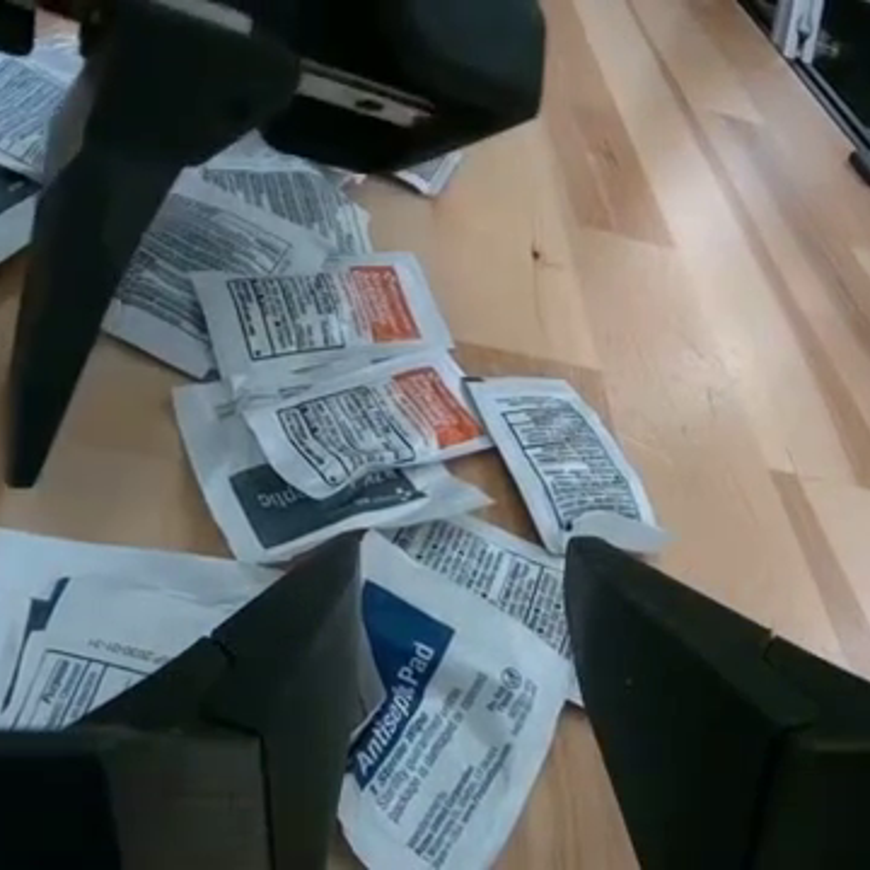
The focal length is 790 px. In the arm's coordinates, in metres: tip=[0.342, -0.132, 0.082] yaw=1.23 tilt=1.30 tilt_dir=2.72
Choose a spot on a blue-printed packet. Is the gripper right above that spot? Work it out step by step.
Blue-printed packet: pixel (428, 702)
Spot straight below the gripper: (403, 707)
Error right in the picture ~ 0.004 m
Error up in the picture ~ 0.003 m
Picture right, in the arm's axes = (cos(yaw), sin(yaw)) = (cos(1.23), sin(1.23)) = (0.334, 0.942)
Picture up, in the arm's axes = (-sin(yaw), cos(yaw)) = (-0.942, 0.334)
Move = error right * picture right + error up * picture up = 0.004 * (0.334, 0.942) + 0.003 * (-0.942, 0.334) = (-0.001, 0.005) m
Goal = tip + move = (0.342, -0.132) + (-0.001, 0.005) = (0.341, -0.127) m
Distance to move = sqrt((-0.001)**2 + 0.005**2) = 0.005 m
Lined up (within 0.02 m)? 0.005 < 0.02, so yes
